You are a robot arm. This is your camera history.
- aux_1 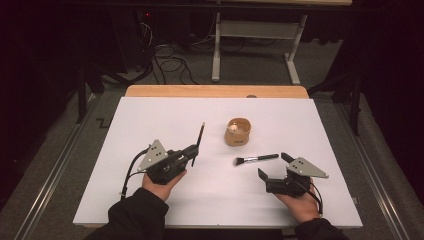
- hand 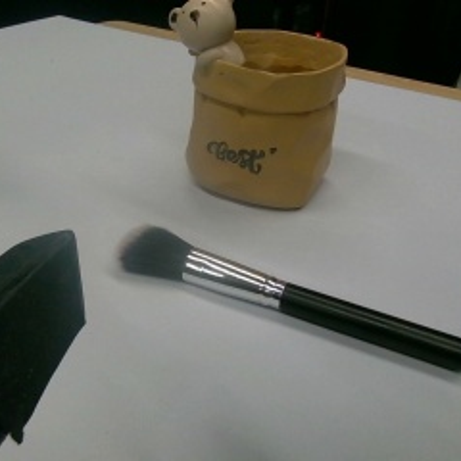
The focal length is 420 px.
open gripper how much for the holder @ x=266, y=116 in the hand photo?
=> 2.9 in
